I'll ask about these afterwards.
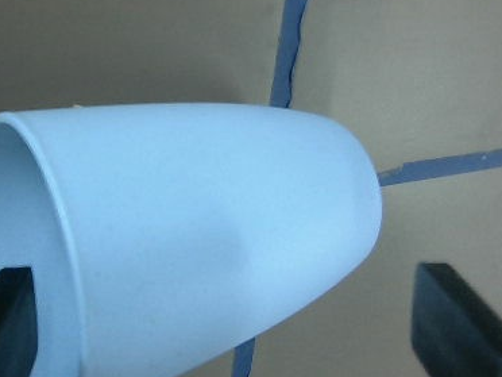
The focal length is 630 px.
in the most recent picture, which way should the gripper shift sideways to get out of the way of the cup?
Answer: right
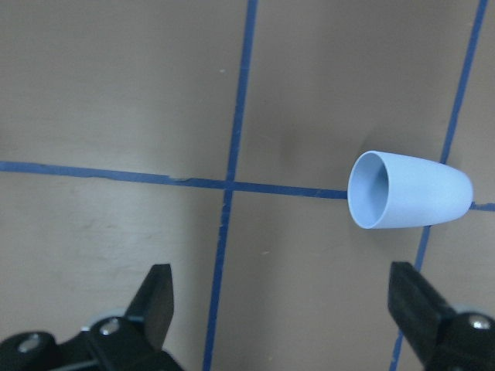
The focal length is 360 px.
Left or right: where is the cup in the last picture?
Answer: right
